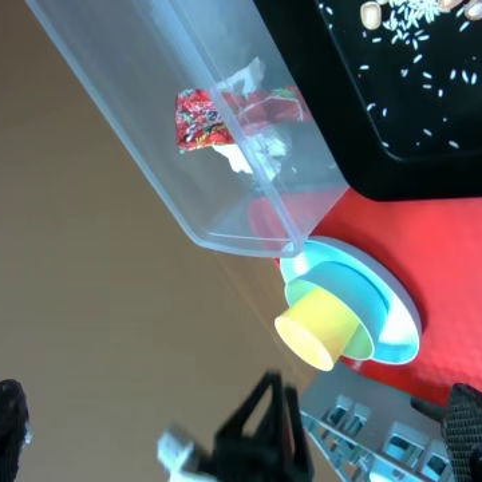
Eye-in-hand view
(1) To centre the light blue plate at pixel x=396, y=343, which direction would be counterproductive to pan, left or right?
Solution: Left
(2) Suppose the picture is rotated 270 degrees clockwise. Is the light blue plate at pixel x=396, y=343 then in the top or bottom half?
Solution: Top
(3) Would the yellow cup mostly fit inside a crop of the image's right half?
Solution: Yes
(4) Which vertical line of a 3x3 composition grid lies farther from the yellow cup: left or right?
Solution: Left
